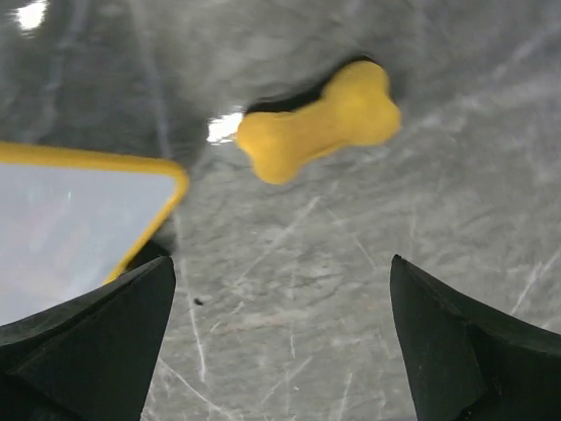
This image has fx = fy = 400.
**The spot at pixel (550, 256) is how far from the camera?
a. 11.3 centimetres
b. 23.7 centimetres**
b. 23.7 centimetres

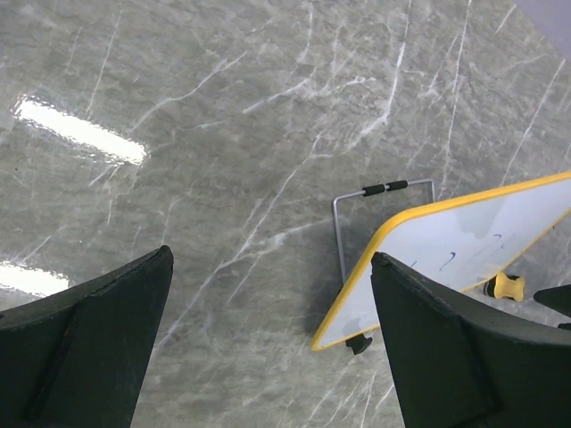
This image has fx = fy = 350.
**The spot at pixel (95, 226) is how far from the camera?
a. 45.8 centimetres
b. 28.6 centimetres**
b. 28.6 centimetres

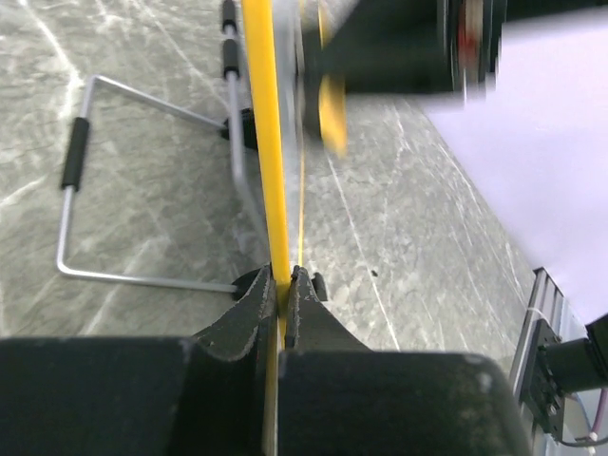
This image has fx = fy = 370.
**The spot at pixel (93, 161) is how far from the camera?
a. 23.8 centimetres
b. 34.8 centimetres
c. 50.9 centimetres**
a. 23.8 centimetres

